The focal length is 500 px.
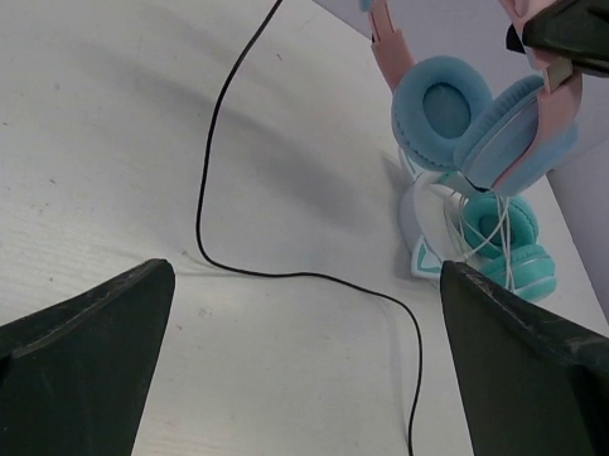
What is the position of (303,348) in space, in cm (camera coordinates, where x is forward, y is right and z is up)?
(36.8, -0.1, -8.9)

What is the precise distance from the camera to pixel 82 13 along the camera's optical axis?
40.2 cm

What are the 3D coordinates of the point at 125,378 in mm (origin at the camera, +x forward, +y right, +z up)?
(120, -43, -36)

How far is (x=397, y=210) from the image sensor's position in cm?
53.5

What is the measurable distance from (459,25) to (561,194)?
42.5 cm

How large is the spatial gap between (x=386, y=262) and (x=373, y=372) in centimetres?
11.7

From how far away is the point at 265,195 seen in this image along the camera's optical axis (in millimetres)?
424

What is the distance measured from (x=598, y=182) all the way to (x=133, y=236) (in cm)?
86.7

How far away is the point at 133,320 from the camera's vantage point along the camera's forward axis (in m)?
0.124

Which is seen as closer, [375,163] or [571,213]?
[375,163]

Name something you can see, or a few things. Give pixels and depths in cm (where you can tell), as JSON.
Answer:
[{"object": "raised headphones", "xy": [439, 117], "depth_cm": 37.3}, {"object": "cable", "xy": [199, 214]}]

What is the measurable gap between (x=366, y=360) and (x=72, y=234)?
0.236m

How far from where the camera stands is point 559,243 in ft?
2.523

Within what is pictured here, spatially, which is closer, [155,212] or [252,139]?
[155,212]

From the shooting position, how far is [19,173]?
0.305 meters

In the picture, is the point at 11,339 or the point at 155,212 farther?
the point at 155,212

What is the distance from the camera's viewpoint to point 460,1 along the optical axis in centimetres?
68.3

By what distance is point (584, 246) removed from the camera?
86.6 cm
